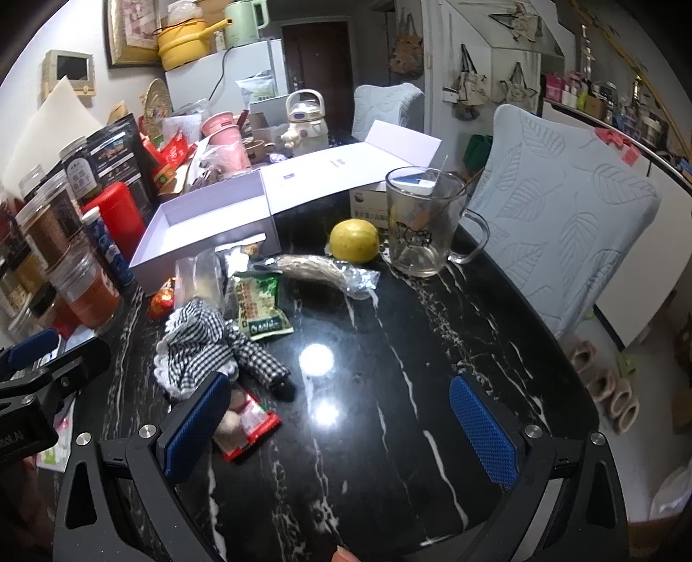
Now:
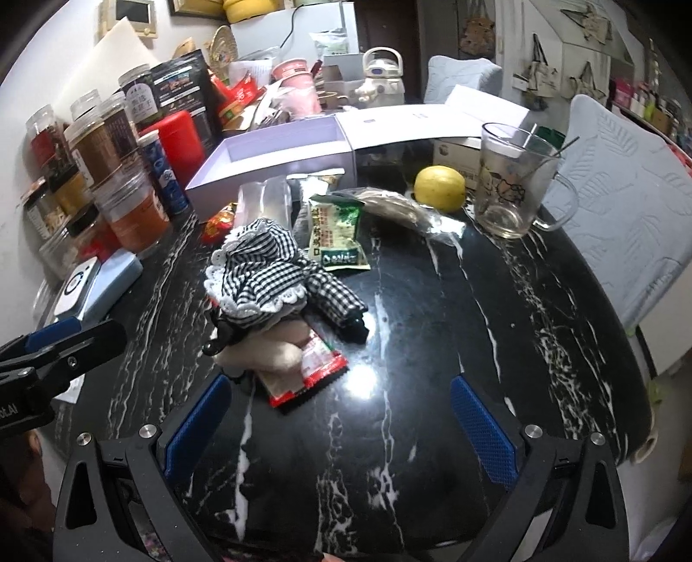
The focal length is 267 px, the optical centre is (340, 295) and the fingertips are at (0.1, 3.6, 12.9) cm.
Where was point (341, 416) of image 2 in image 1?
[282, 462]
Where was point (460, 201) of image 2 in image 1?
[373, 251]
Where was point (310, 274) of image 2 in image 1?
[239, 347]
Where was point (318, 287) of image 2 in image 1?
[247, 359]
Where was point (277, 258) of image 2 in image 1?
[208, 341]
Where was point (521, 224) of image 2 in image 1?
[438, 259]
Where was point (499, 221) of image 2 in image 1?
[415, 261]
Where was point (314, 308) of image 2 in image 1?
[248, 374]
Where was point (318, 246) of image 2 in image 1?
[245, 318]
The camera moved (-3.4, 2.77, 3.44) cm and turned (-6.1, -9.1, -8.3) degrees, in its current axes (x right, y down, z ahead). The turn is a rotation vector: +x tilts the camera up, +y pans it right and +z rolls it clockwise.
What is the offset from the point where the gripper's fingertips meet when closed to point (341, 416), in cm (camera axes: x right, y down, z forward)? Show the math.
Match in image 1: (282, 462)
Lens distortion: too large to triangulate
Depth by eye ≈ 16.0 cm
Right of the camera ≈ 0.0 cm
Down from the camera ≈ 7.8 cm
Offset = (right, down, depth) − fingertips = (0.0, 7.8, 16.0) − (0.1, 3.6, 12.9) = (-0.1, 4.2, 3.1) cm
If I closed now, would that point be between the fingertips? no
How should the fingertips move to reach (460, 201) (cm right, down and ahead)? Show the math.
Match in image 1: (373, 251)
Lens distortion: too large to triangulate
Depth by eye ≈ 25.0 cm
Right of the camera ≈ 12.7 cm
Down from the camera ≈ -9.9 cm
Offset = (right, down, depth) − fingertips = (12.7, -9.9, 25.0) − (0.1, 3.6, 12.9) = (12.6, -13.5, 12.1) cm
If I closed now, would that point be between the fingertips? no
